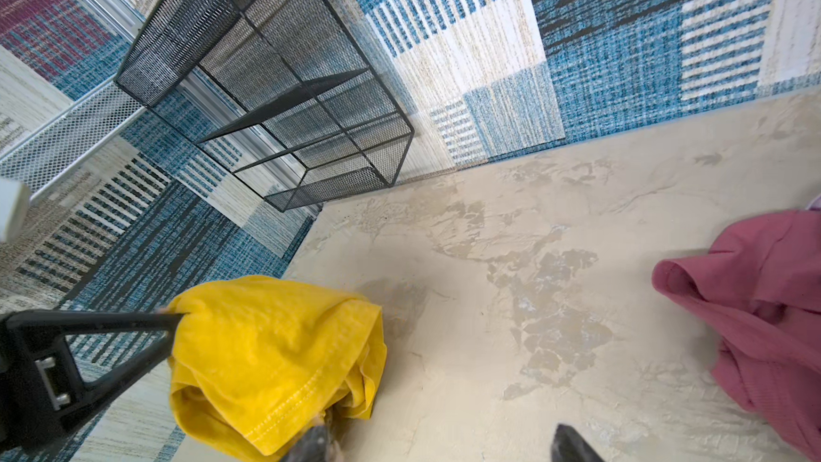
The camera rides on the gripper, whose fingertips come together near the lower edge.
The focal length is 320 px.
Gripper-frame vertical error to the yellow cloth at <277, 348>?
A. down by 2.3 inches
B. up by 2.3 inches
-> A.
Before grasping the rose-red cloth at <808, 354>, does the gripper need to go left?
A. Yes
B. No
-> B.
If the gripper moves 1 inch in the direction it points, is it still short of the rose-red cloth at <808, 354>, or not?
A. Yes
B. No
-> A.
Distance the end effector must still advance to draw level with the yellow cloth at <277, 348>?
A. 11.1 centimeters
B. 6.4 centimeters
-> A.
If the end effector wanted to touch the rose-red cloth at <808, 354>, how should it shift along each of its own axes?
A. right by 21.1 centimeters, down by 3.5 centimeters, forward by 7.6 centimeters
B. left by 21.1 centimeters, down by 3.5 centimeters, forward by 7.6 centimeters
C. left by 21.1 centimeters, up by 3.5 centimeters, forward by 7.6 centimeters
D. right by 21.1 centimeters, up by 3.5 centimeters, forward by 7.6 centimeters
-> A.
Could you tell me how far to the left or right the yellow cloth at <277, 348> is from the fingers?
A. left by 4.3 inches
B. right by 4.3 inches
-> A.
